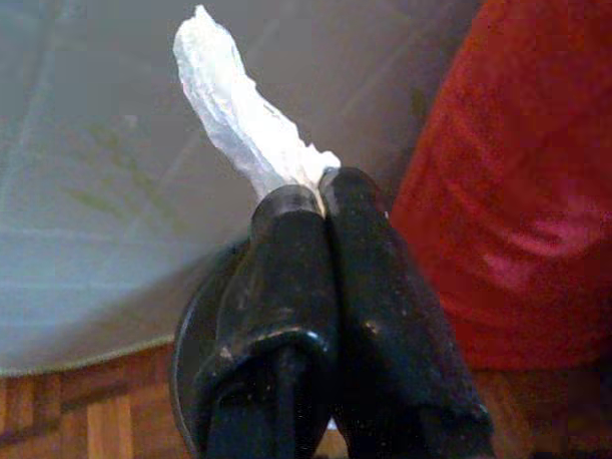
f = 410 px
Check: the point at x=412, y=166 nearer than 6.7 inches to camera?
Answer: No
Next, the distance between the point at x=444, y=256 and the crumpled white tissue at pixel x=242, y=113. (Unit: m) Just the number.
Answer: 0.326
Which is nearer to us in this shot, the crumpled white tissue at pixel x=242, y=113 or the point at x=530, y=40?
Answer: crumpled white tissue at pixel x=242, y=113
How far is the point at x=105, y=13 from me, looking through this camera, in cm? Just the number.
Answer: 22.1
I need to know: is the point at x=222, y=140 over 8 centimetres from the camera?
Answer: Yes
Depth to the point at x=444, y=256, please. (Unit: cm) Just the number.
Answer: 38.8
